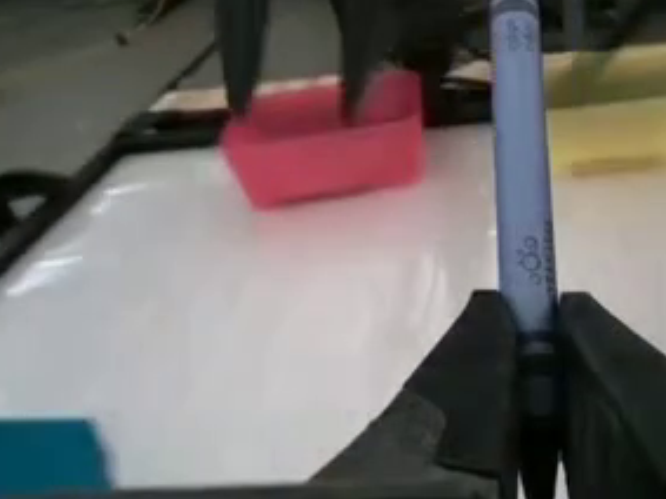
Looking through the camera, pixel (573, 97) is about 70 cm away.
The scene depth at pixel (156, 41) is 432 cm.
The picture puts pixel (90, 297) at a depth of 69 cm.
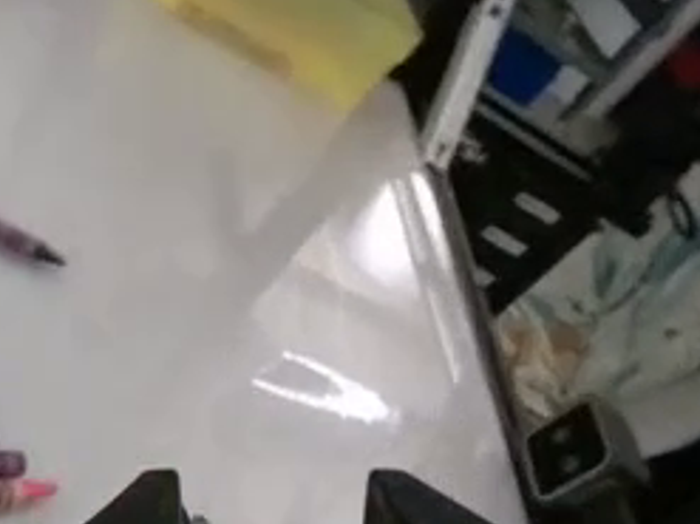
Looking through the camera, pixel (401, 216) is about 62 cm away.
The scene depth at pixel (165, 480) is 10 cm.
The picture puts pixel (9, 514) at a depth of 26 cm.
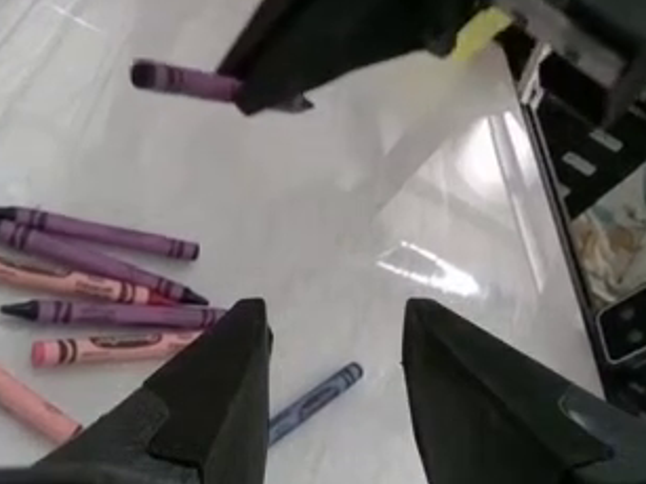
Looking through the camera, pixel (211, 240) is about 32 cm away.
The scene depth at pixel (394, 62) is 59 cm.
The picture puts pixel (238, 449) at a depth of 7 cm.
